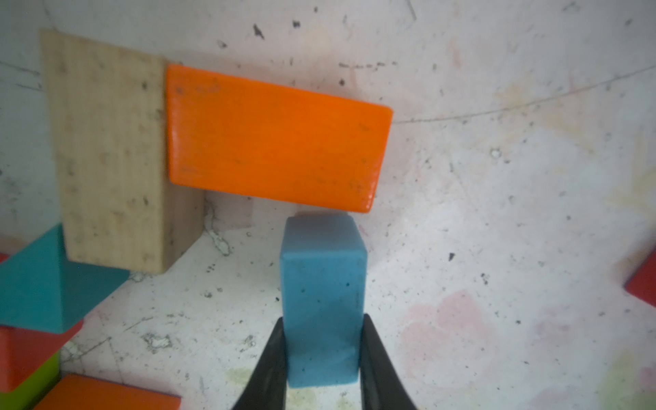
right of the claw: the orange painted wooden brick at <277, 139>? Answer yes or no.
no
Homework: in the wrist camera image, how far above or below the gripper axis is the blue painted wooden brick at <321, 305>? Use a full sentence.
From the hand camera's perspective, the blue painted wooden brick at <321, 305> is offset from the gripper centerline by 25 millimetres up.
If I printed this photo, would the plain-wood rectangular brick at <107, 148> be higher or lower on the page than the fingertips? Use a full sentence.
The plain-wood rectangular brick at <107, 148> is higher in the photo.
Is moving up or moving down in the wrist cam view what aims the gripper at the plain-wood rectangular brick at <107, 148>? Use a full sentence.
For pointing at the plain-wood rectangular brick at <107, 148>, the required shift in the wrist image is up.
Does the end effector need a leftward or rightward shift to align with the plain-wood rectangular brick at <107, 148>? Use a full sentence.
In this image, the plain-wood rectangular brick at <107, 148> sits on the gripper's left.
